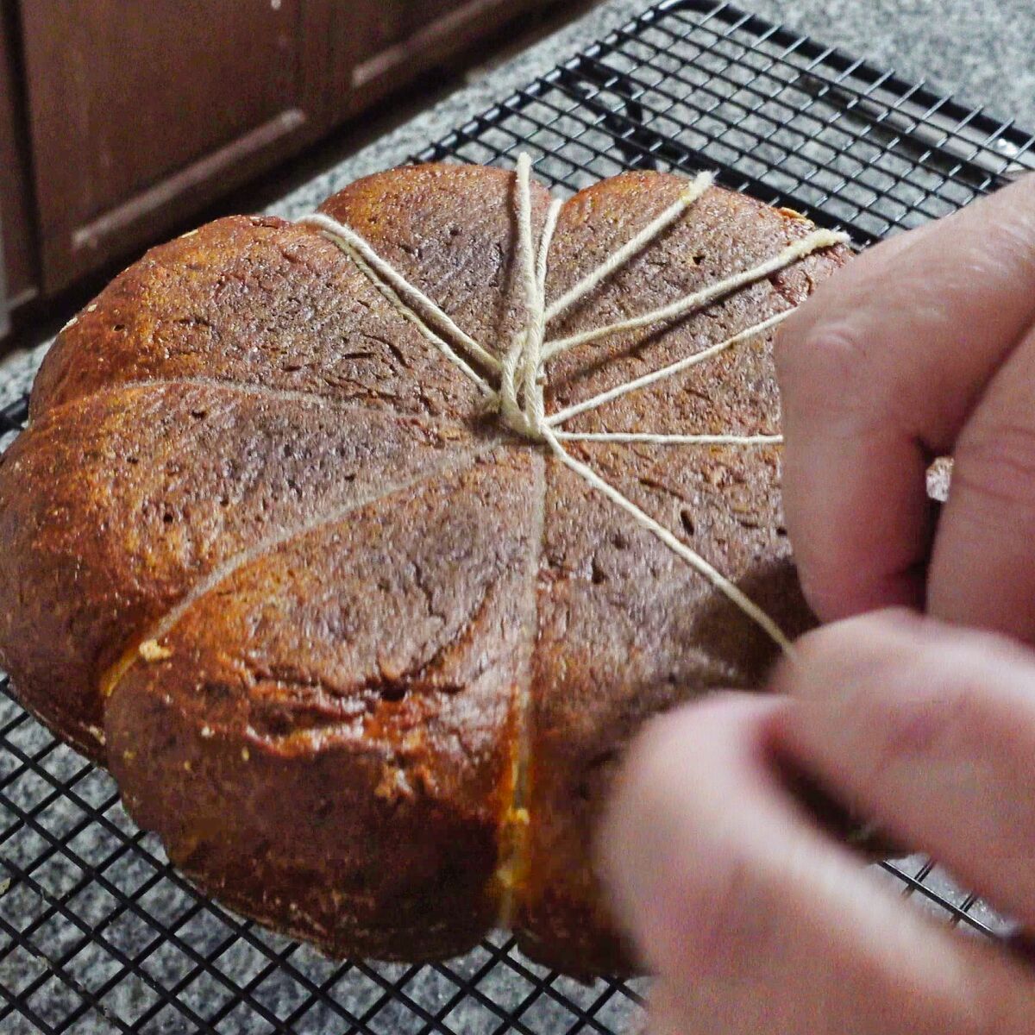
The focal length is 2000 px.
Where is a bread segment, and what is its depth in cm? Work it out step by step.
Location: (346, 718)
Edges: (247, 912), (486, 457)
Span in the image = √((486 − 247)² + (912 − 457)²) = 514 px
Physical span ≈ 11.0 cm
Depth = focal length × physical span / span in the image = 2000 × 11.0 / 514 = 42.8 cm
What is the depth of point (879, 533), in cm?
39.5
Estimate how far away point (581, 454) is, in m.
0.470
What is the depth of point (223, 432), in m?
0.462
